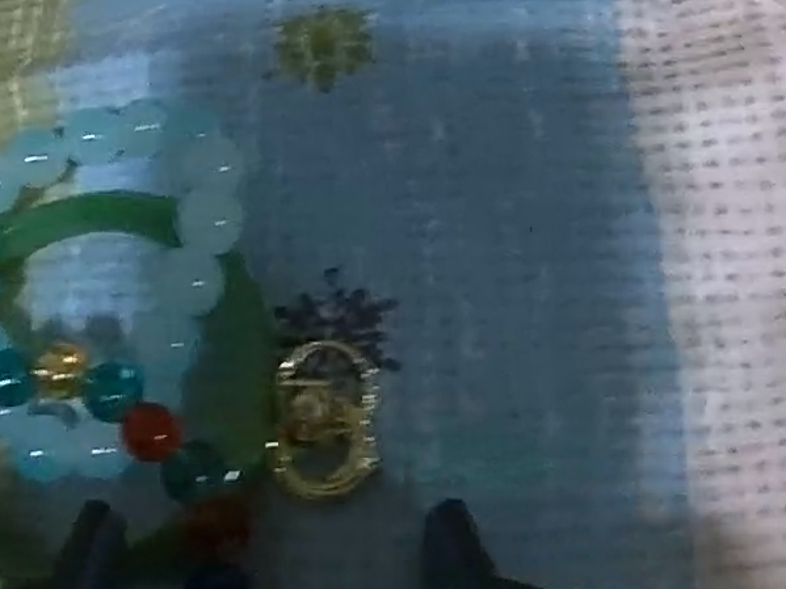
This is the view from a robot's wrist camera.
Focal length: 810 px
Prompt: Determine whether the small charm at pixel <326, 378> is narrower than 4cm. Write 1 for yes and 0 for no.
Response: 1

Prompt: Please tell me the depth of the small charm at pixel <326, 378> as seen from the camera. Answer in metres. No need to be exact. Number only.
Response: 0.13

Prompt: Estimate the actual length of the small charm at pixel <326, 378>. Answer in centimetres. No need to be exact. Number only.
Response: 3

